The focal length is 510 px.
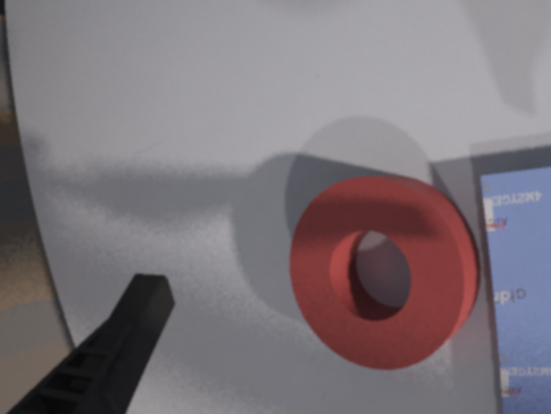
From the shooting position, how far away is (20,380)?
0.448 m

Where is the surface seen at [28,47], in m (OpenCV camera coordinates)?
(-0.209, -0.127, 0.376)

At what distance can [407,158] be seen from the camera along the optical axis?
17.8 centimetres

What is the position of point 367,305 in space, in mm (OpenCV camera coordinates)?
(34, 37, 185)

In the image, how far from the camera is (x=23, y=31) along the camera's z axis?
1.259 feet

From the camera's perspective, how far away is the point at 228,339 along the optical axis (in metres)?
0.246

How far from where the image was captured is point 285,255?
21.8 centimetres

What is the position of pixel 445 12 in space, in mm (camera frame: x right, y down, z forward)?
(58, -69, 164)

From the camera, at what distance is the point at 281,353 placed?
0.225 meters

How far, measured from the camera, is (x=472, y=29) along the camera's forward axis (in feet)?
0.519

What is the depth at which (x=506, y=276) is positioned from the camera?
150mm

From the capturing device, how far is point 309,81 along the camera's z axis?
20.3 cm
